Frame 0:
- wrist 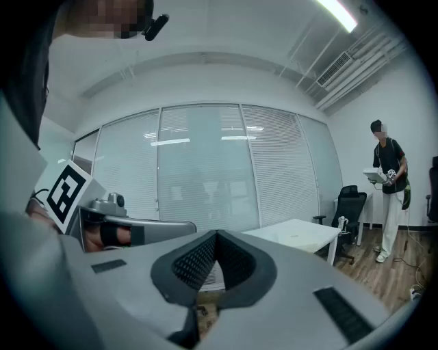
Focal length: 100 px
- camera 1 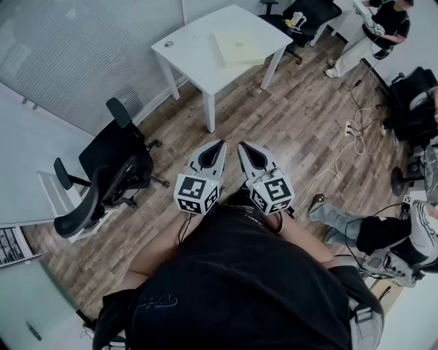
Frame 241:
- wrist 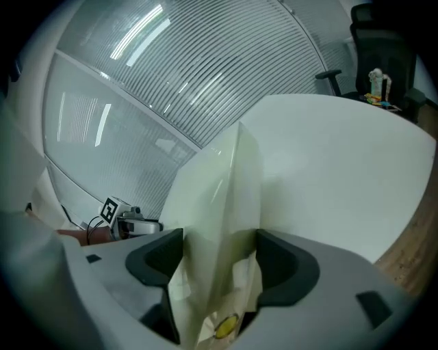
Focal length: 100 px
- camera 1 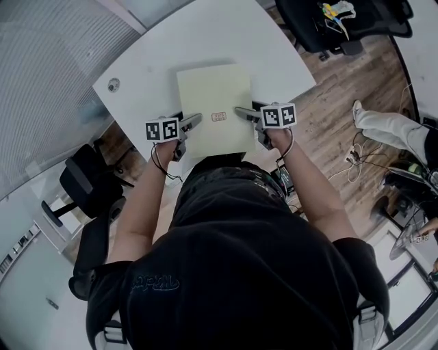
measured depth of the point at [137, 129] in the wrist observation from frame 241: 44.4 centimetres.
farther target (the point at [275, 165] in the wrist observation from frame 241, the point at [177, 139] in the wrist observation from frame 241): The point at [177, 139] in the wrist observation from frame 241.
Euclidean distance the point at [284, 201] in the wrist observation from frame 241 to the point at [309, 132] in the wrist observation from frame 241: 14.8 centimetres.
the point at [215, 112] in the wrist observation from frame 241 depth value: 48.1 centimetres.
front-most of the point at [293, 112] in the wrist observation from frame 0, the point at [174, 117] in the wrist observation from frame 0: The point at [174, 117] in the wrist observation from frame 0.
